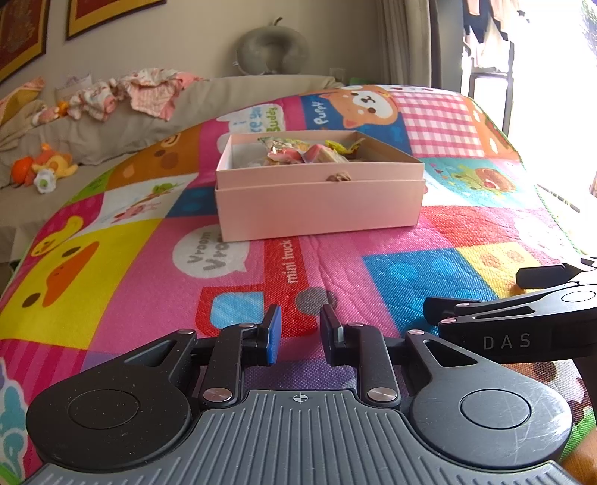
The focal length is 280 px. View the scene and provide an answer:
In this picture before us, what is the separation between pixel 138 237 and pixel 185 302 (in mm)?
125

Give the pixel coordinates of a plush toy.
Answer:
(45, 173)

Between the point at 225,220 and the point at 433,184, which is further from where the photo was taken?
the point at 433,184

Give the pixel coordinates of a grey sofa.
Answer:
(209,97)

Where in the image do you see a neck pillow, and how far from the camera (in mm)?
(274, 52), 1056 mm

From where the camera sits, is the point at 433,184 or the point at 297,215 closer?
the point at 297,215

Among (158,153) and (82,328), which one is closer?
(82,328)

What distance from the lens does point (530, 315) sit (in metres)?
0.08

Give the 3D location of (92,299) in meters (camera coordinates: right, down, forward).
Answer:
(-0.161, 0.041, 0.172)

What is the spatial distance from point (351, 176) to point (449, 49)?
3.901ft

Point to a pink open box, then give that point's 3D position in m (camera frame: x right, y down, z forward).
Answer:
[319,203], at (0.017, -0.038, 0.242)

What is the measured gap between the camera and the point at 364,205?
0.25m

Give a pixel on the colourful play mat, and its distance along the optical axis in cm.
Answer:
(149, 243), 24.7 cm

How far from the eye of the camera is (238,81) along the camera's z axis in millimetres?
1000

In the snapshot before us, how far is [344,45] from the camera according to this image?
1078 millimetres

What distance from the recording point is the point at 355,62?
44.36 inches

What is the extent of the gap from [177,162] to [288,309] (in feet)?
1.31

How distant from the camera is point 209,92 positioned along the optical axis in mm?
985

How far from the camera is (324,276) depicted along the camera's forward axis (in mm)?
211

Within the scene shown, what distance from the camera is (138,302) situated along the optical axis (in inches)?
6.90

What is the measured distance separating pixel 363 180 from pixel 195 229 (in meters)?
0.17

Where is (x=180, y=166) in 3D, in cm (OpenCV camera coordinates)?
(-21.3, -14.5, 45.7)
